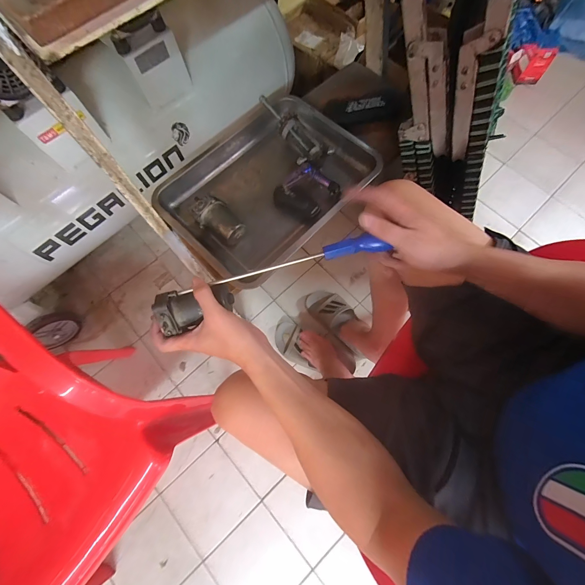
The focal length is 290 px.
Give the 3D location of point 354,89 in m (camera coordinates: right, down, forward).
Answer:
(0.150, -0.488, 0.693)

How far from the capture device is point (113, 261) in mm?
978

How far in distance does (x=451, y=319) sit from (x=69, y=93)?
77.3 centimetres

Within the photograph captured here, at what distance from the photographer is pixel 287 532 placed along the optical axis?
74.4 cm

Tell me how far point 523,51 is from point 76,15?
1.591m

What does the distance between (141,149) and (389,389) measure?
2.467ft

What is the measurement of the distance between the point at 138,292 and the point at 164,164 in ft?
1.422

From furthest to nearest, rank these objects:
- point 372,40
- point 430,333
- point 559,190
point 559,190
point 372,40
point 430,333

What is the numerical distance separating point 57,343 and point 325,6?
1500 mm

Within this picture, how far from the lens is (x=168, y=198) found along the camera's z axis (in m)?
0.567

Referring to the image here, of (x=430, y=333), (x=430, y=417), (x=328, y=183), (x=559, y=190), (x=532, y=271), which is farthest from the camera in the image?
(x=559, y=190)

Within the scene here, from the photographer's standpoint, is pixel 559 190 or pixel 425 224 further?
pixel 559 190

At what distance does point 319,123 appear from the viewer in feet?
2.036

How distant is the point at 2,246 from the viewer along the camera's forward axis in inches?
23.87

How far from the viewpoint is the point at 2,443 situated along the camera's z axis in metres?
0.514

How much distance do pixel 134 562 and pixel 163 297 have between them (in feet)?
2.636

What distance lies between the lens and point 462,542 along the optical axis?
21.9 cm

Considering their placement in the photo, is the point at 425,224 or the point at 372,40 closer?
the point at 425,224

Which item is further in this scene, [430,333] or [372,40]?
[372,40]

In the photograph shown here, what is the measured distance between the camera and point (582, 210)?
39.62 inches

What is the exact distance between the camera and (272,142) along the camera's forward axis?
0.635m

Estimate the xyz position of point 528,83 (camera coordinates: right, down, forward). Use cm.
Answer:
(98.6, -87.1, 120.1)

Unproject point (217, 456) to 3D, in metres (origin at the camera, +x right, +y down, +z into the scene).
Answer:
(-0.209, 0.458, 0.806)
